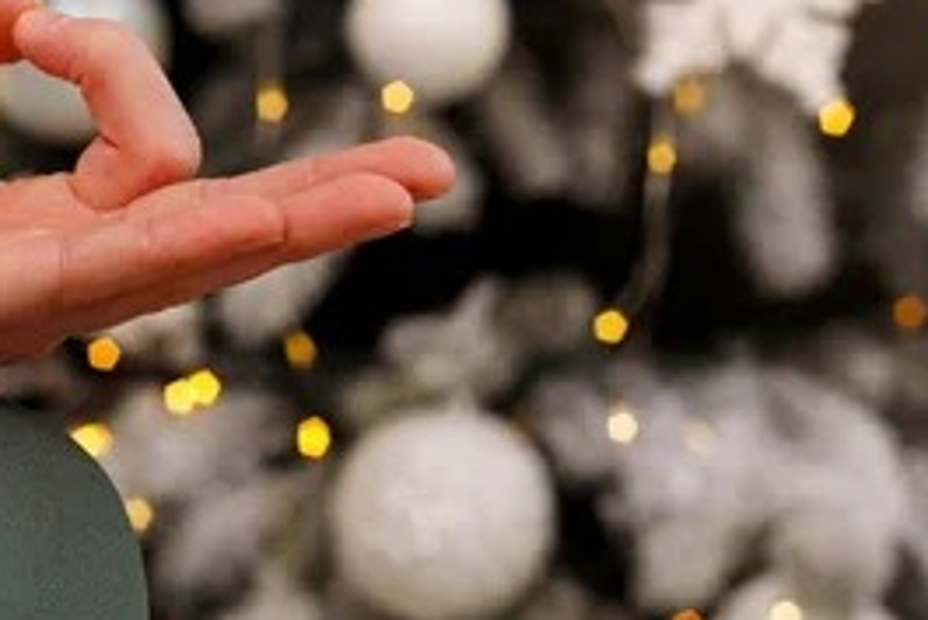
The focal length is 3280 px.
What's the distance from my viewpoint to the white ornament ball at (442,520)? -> Maybe 112.7 centimetres.
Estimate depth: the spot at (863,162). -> Roughly 122.9 centimetres.
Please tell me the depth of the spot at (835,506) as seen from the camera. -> Depth: 112.4 centimetres.
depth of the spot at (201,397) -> I'd estimate 121.8 centimetres.
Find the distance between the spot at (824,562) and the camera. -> The camera is 111.9 centimetres from the spot at (824,562).
